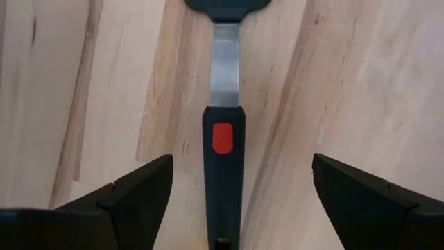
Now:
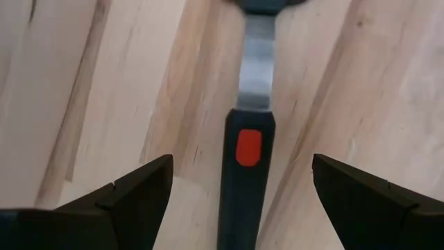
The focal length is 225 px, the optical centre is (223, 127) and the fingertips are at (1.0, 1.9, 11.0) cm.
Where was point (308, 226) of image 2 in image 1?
[288, 203]
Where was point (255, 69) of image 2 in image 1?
[223, 71]
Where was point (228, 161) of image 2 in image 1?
[208, 151]
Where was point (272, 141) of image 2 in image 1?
[244, 131]
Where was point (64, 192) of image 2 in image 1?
[74, 191]
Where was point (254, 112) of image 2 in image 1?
[225, 107]
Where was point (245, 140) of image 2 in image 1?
[219, 132]
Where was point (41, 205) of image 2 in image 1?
[55, 204]
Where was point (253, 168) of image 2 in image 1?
[228, 156]
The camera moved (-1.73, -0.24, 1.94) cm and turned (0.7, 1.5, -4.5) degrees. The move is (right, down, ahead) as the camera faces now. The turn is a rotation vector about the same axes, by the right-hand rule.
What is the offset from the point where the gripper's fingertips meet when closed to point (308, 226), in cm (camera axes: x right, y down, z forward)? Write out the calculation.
Same point in image 1: (288, 203)
Lens distortion: small
Without the rotation = (288, 203) rotated by (-0.7, -1.5, 4.5) degrees = (276, 210)
Disparity in x = 276 - 308 = -32 px
Pixels from centre = 276 - 223 = 53 px
Depth = (focal length * move right - pixels from centre * move ahead) / disparity = (225 * (-1.73) - 53 * 1.94) / (-32) = (-389.25 - 102.82) / (-32) = -492.07 / (-32) = 15.4 cm
Right of the camera = (x - centre x) * depth / focal length = (308 - 223) * 15.4 / 225 = 5.8 cm
Down from the camera = (y - centre y) * depth / focal length = (226 - 127) * 15.4 / 225 = 6.8 cm
From the fingertips = (right, down, depth) - fingertips = (5.8, 6.8, 15.4) - (1.0, 1.9, 11.0) = (4.8, 4.9, 4.4) cm
Between the fingers? no
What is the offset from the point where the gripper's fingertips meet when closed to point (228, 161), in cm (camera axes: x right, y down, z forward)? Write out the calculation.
Same point in image 1: (208, 151)
Lens distortion: small
Without the rotation = (208, 151) rotated by (-0.7, -1.5, 4.5) degrees = (200, 152)
Disparity in x = 200 - 228 = -28 px
Pixels from centre = 200 - 223 = -23 px
Depth = (focal length * move right - pixels from centre * move ahead) / disparity = (225 * (-1.73) - (-23) * 1.94) / (-28) = (-389.25 - (-44.62)) / (-28) = -344.63 / (-28) = 12.3 cm
Right of the camera = (x - centre x) * depth / focal length = (228 - 223) * 12.3 / 225 = 0.3 cm
Down from the camera = (y - centre y) * depth / focal length = (161 - 127) * 12.3 / 225 = 1.9 cm
From the fingertips = (right, down, depth) - fingertips = (0.3, 1.9, 12.3) - (1.0, 1.9, 11.0) = (-0.7, 0.0, 1.3) cm
Between the fingers? maybe
